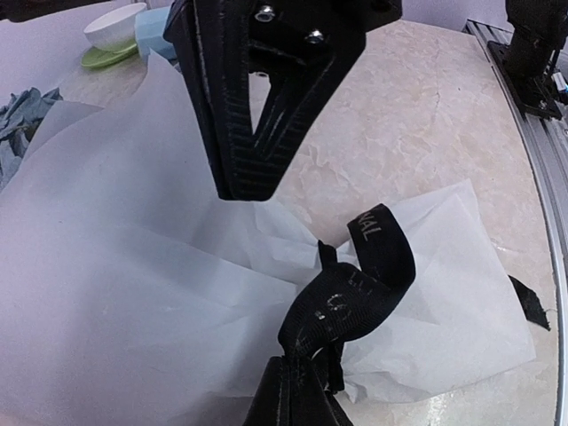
[request] Work out how far pixel (168, 132) is from the camera's viewpoint.
A: 99 millimetres
B: 199 millimetres
[reply] B
[request] How far back from the lens is pixel (547, 314)?
A: 89 millimetres
B: 164 millimetres
[reply] B
[request] Would pixel (320, 405) be farther from the viewpoint than pixel (509, 363)?
A: No
B: Yes
[reply] A
[request] Can you tell if pixel (180, 185) is more than 450 millimetres away from the camera?
A: Yes
B: No
[reply] B
[request] Give me the range from the camera to pixel (67, 305).
A: 163 millimetres
B: 106 millimetres
C: 68 millimetres
D: 250 millimetres
[reply] B
[request] How far away from the viewer does pixel (131, 53) sit?
A: 432 millimetres
B: 228 millimetres
C: 821 millimetres
D: 120 millimetres
[reply] A
[request] Please estimate how far pixel (547, 314) lies from pixel (509, 363).
A: 53 millimetres
B: 23 millimetres
C: 35 millimetres
D: 81 millimetres
[reply] D
